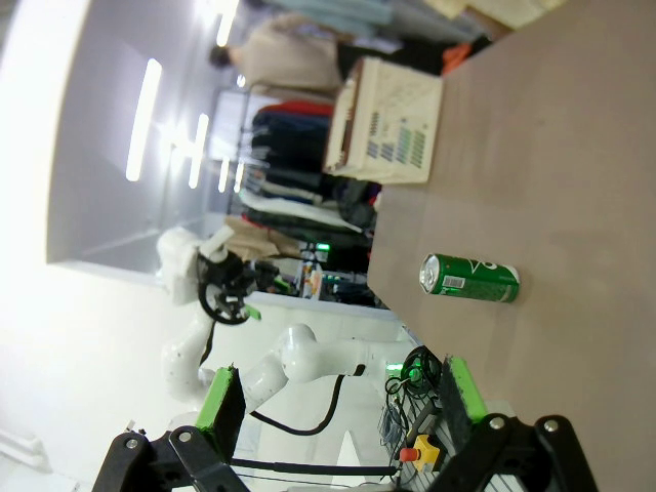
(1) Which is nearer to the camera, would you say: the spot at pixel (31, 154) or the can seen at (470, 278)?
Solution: the can seen at (470, 278)
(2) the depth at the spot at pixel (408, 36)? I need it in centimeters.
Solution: 184.8 cm
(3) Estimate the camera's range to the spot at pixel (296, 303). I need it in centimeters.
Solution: 188.5 cm
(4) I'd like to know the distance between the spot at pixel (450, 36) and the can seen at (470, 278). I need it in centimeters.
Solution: 195.5 cm
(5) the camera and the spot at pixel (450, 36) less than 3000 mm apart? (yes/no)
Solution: yes
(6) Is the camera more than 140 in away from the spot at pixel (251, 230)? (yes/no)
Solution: no
